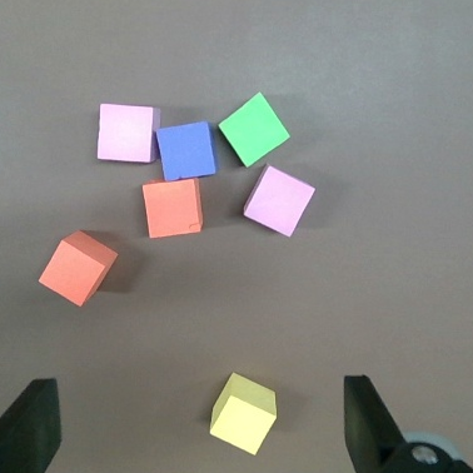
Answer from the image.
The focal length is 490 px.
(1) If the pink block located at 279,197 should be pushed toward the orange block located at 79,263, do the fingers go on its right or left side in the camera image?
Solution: Right.
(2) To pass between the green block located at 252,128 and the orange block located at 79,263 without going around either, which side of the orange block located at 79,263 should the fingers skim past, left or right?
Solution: Right.
